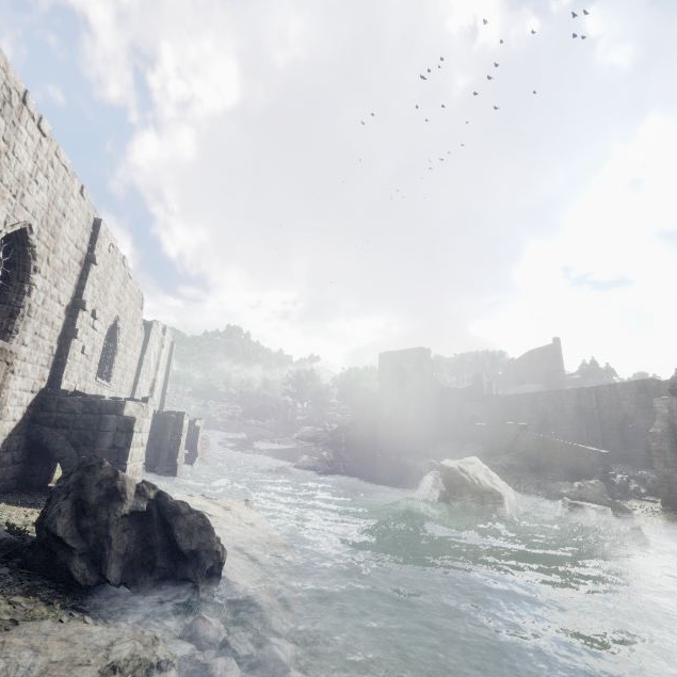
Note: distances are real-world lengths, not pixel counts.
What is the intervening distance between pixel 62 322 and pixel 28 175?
188 inches

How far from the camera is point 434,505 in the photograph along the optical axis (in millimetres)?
18131

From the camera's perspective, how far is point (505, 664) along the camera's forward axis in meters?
7.54

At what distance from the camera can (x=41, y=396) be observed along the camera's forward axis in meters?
10.8

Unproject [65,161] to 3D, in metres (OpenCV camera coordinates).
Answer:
(-8.28, -5.36, 10.35)

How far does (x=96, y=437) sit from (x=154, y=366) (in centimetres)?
1553

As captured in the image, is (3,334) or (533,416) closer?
(3,334)

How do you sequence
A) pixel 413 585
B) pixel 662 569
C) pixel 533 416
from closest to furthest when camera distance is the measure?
1. pixel 413 585
2. pixel 662 569
3. pixel 533 416

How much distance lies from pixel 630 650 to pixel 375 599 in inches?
260

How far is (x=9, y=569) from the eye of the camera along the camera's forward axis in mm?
6078

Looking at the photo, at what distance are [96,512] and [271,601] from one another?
4.13m

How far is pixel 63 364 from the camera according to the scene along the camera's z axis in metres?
11.5

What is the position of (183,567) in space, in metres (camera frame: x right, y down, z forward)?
(-3.19, 4.74, 7.04)

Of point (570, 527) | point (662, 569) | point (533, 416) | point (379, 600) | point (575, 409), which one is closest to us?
point (379, 600)

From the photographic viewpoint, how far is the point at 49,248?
10.3 m

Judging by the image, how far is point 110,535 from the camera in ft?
21.7

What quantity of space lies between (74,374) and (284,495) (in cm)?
1466

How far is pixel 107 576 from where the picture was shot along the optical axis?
6.25 m

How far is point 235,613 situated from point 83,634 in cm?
319

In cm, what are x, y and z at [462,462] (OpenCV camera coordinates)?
(753, 754, 2073)

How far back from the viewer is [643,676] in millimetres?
7730

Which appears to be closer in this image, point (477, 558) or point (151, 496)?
point (151, 496)
